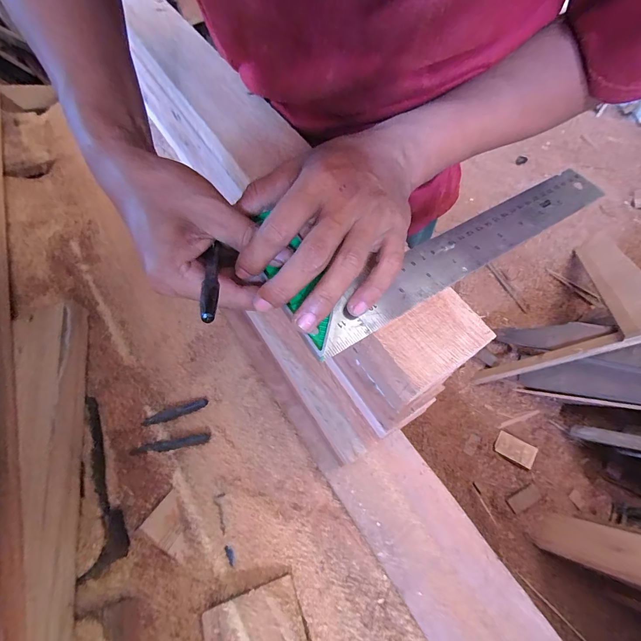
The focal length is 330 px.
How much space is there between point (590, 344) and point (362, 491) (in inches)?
41.93

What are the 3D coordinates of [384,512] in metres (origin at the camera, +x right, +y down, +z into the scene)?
(0.082, 0.247, 0.427)

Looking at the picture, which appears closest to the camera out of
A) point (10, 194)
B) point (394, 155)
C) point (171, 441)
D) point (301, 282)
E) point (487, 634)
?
point (301, 282)

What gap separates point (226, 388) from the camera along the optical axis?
533 millimetres

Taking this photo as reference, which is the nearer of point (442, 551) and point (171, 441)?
point (442, 551)

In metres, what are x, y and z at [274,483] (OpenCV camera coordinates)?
(-0.064, 0.227, 0.462)

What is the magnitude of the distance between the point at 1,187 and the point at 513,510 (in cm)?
163.7

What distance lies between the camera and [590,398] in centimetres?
113.4

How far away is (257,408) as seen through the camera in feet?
1.672

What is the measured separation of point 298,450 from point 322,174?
38.8cm

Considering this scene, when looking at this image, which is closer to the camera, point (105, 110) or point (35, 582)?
point (105, 110)

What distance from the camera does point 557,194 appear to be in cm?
28.7

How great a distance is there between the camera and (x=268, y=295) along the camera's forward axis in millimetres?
199

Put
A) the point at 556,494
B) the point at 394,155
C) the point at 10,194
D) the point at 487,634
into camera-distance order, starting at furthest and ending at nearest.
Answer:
1. the point at 556,494
2. the point at 10,194
3. the point at 487,634
4. the point at 394,155

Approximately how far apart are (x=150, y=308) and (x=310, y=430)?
396 mm

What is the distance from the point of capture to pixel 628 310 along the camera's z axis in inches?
44.96

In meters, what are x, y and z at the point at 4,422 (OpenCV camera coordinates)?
(-0.417, 0.135, 0.437)

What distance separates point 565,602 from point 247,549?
1.064m

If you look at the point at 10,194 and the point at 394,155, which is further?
the point at 10,194

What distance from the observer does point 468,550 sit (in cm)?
41.0

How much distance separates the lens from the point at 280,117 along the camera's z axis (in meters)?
0.322

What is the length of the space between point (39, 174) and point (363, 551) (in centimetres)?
108.8

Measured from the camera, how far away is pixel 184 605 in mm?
403
